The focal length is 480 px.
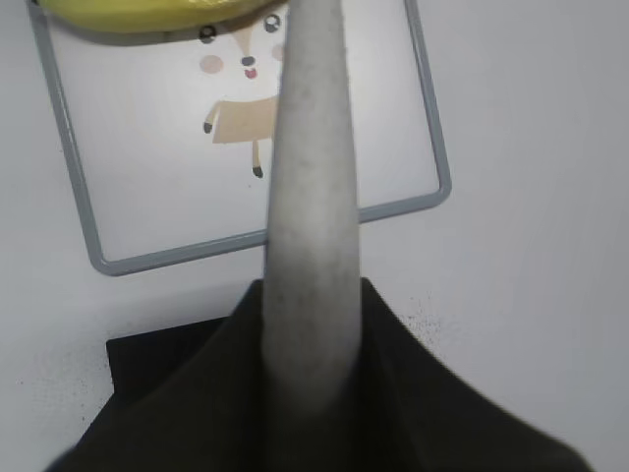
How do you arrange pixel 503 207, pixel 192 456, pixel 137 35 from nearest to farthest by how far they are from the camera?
1. pixel 192 456
2. pixel 137 35
3. pixel 503 207

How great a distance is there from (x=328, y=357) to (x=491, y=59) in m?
0.272

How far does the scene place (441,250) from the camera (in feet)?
1.004

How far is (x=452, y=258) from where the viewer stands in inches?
12.08

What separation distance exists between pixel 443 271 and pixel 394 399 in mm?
247

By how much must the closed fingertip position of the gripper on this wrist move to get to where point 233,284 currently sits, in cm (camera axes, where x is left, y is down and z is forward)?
(4.9, 1.5, 17.2)

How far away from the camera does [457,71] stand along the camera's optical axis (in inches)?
11.86

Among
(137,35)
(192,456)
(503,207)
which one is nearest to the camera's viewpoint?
(192,456)

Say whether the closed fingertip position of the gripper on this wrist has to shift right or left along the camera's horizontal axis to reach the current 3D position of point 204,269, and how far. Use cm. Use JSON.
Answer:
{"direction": "left", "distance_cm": 6.6}

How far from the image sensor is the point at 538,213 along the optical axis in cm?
31.1

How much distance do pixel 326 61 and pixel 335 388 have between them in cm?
6.4

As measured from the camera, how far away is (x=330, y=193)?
9.2cm

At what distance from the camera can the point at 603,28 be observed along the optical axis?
0.310m

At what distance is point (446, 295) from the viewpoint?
12.10 inches

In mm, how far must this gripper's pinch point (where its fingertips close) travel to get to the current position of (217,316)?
185

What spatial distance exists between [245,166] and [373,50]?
0.104 metres

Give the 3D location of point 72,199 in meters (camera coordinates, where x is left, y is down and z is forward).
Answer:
(0.142, -0.011, 0.282)

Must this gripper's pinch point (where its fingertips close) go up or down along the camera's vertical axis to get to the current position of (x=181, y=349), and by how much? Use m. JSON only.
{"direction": "down", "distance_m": 0.053}

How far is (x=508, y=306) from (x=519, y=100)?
131 mm

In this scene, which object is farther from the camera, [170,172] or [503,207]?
[503,207]

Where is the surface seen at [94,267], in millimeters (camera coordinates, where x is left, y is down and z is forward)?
(128, 29, 281)

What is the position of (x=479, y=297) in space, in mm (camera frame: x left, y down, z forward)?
(-104, 51, 310)

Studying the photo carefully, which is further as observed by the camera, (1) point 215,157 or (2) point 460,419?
(1) point 215,157

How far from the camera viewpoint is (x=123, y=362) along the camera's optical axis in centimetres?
28.5

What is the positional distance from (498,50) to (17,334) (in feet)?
1.100

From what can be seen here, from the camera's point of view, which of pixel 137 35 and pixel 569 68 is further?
pixel 569 68

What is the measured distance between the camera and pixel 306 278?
0.088 m
